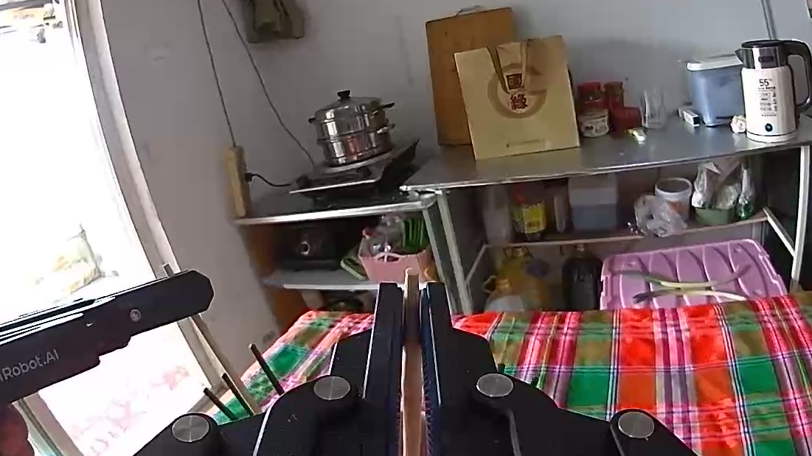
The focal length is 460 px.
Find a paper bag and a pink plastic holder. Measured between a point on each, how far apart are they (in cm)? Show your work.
Paper bag: at (518, 96), depth ~ 123.1 cm
Pink plastic holder: at (734, 266), depth ~ 104.8 cm
Difference across the image ~ 80.2 cm
Depth difference = 123.1 - 104.8 = 18.3 cm
Straight-line distance = sqrt(difference across the image**2 + depth difference**2) = sqrt(80.2**2 + 18.3**2) = 82.3 cm
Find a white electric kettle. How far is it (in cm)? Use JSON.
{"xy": [768, 76], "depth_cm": 78.9}
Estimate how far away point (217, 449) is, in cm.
6.5
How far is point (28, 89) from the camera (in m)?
2.275
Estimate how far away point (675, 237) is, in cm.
129.3
